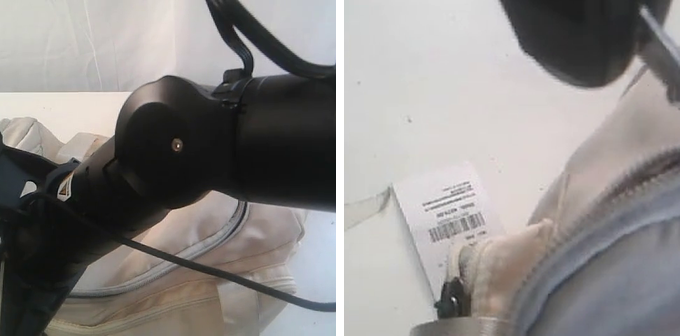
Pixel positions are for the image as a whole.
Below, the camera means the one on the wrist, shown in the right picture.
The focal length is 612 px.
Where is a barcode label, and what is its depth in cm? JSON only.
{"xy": [444, 218], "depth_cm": 33.1}
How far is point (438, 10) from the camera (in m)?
0.387
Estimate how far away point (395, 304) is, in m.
0.313
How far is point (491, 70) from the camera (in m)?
0.373
